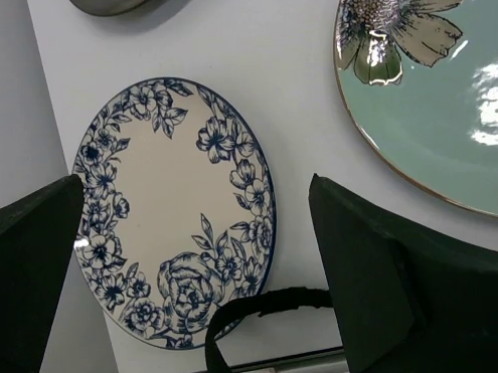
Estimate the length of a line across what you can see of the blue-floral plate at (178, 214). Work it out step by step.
Real size ~ 21.3 cm
Edges: (170, 77), (180, 349)
Apparent size = sqrt((180 - 170)**2 + (349 - 77)**2) = 272 px
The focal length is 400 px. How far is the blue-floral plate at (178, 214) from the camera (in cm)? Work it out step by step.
Depth = focal length * real size / apparent size = 400 * 21.3 / 272 = 31.3 cm
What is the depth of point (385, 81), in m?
0.242
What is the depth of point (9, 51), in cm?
52.0
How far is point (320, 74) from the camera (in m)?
0.270
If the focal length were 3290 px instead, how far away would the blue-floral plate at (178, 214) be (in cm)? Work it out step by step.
Depth = focal length * real size / apparent size = 3290 * 21.3 / 272 = 257.6 cm
